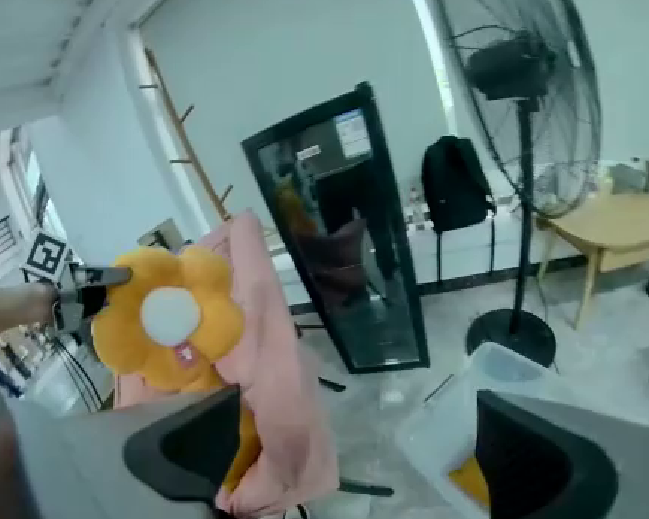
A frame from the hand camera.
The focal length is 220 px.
### Let me check the distance from the spot at (496, 367) to the spot at (303, 431). [metres]
0.649 metres

### What depth does the camera see the spot at (496, 367) at, in metres?
0.554 metres

### Looking at this photo, what's the depth of the spot at (303, 431), in metres?
0.303 metres

